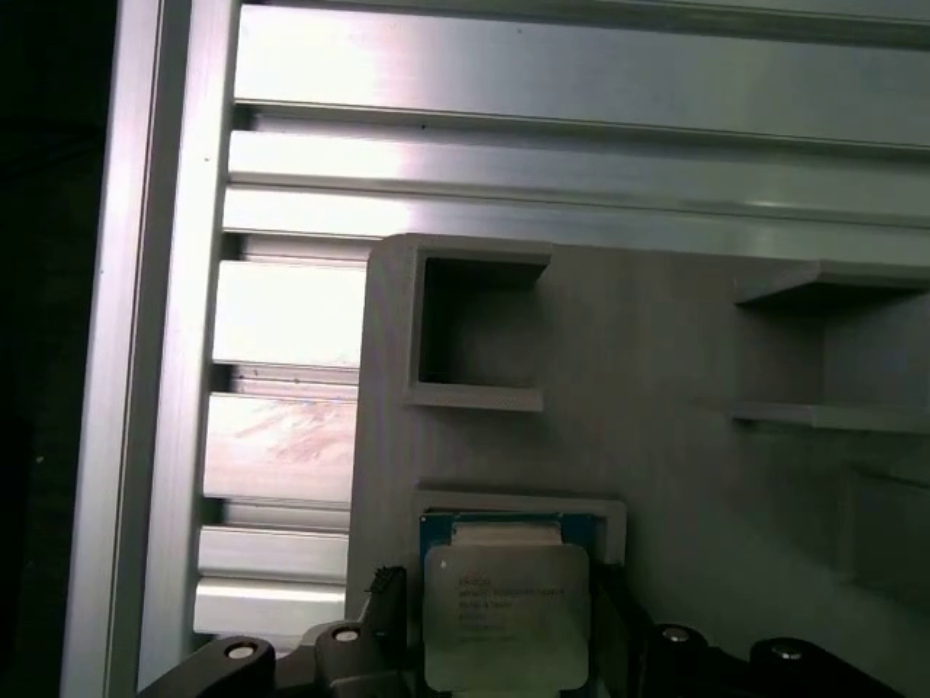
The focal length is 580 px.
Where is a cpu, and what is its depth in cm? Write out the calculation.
Location: (506, 617)
Edge pixels: (422, 602), (590, 602)
Size in pixels = 590 − 422 = 168 px
Real size ≈ 4.2 cm
Depth = focal length × real size ÷ size in pixels = 580 × 4.2 ÷ 168 = 14.5 cm
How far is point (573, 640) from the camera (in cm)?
14.3
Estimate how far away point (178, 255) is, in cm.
17.2
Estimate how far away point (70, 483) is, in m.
0.967
